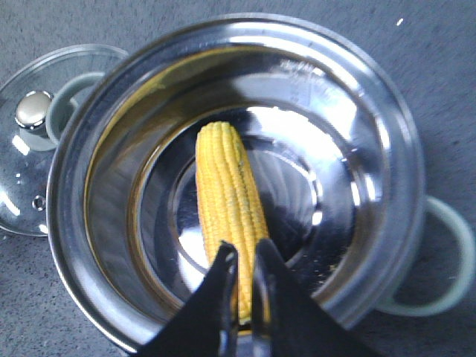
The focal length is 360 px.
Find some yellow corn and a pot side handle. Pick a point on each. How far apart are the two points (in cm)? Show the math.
Yellow corn: at (227, 201), depth ≈ 26.6 cm
Pot side handle: at (446, 260), depth ≈ 32.0 cm
Gap across the image ≈ 19.7 cm
Depth gap = 32.0 - 26.6 = 5.4 cm
Total distance = sqrt(gap across the image^2 + depth gap^2) = sqrt(19.7^2 + 5.4^2) = 20.4 cm
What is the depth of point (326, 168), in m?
0.30
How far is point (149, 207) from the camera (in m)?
0.33
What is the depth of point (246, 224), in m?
0.26
